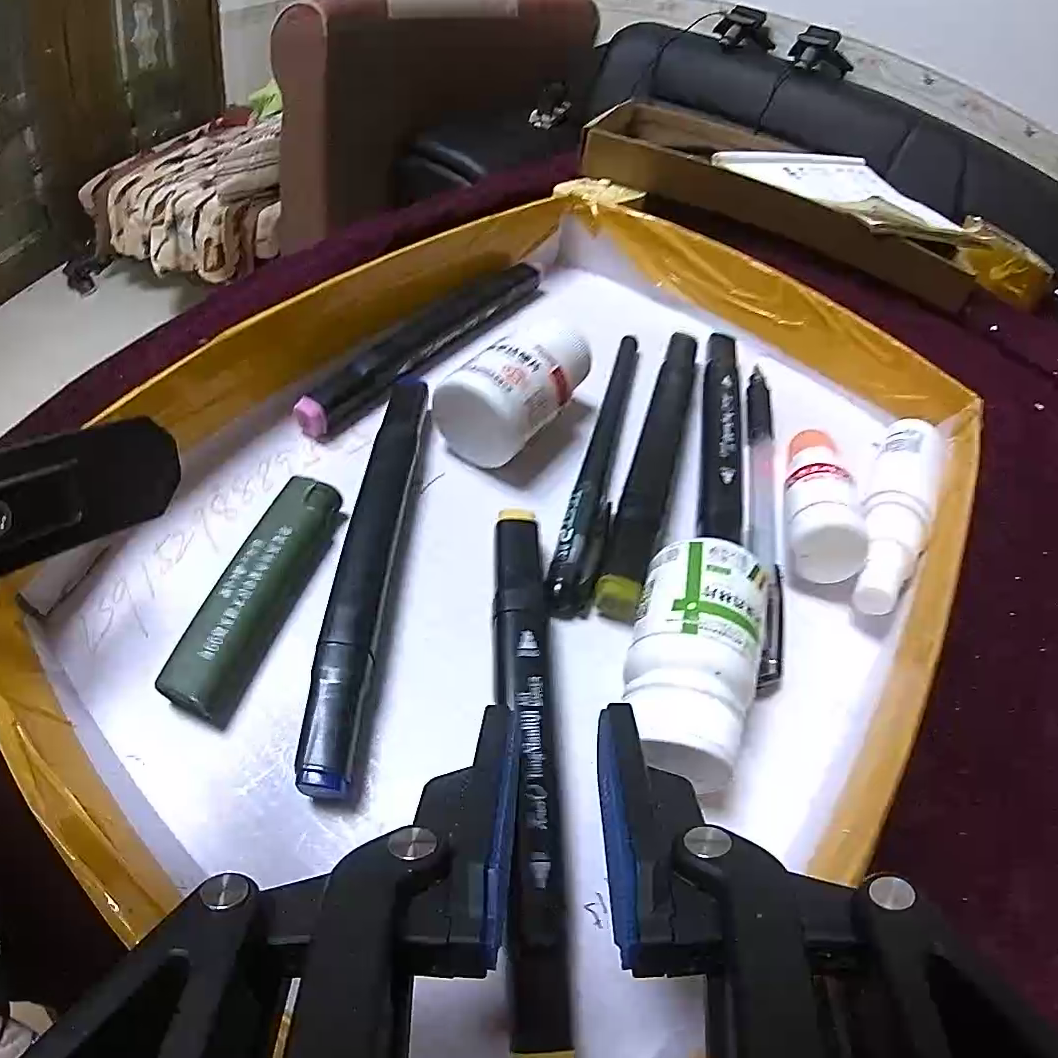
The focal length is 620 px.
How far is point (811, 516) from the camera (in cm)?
17.1
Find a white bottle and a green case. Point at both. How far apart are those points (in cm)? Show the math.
White bottle: at (523, 379), depth: about 18.2 cm
Green case: at (206, 672), depth: about 13.5 cm
Gap across the image: about 11.4 cm
Depth gap = 18.2 - 13.5 = 4.7 cm
Distance = sqrt(gap across the image^2 + depth gap^2) = sqrt(11.4^2 + 4.7^2) = 12.3 cm
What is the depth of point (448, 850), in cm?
7.8
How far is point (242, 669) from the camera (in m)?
0.142
